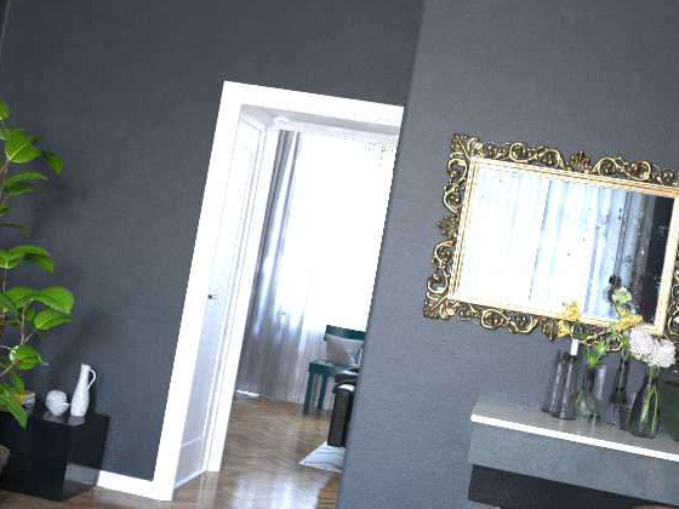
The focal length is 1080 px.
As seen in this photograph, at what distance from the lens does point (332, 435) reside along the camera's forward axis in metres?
7.42

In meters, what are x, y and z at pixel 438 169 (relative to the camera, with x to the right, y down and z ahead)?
(0.41, -0.36, 4.49)

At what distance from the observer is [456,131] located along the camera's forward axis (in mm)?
4479

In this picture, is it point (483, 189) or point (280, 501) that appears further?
point (280, 501)

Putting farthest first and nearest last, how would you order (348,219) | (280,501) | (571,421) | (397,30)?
(348,219)
(280,501)
(397,30)
(571,421)

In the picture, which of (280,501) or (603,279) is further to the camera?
(280,501)

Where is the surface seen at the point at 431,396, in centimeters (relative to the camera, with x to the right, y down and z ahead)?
(38, 59, 446)

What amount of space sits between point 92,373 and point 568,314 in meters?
2.82

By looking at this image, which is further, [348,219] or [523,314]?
[348,219]

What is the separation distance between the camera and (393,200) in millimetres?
4512

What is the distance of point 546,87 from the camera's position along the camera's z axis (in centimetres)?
443

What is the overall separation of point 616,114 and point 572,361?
1.03 metres

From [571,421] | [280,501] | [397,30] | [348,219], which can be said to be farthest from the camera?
[348,219]

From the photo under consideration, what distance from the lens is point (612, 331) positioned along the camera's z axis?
4.32 meters

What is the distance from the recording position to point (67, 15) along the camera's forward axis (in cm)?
600

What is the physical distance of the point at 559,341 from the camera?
4385mm

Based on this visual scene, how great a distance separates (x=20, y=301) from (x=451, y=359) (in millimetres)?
1956

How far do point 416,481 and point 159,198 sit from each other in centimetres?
229

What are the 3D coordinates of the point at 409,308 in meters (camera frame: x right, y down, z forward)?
(0.29, 0.22, 4.49)

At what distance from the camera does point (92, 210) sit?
19.5ft

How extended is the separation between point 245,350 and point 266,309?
0.45 meters

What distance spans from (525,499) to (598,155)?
56.7 inches

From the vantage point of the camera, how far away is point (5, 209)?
485 centimetres
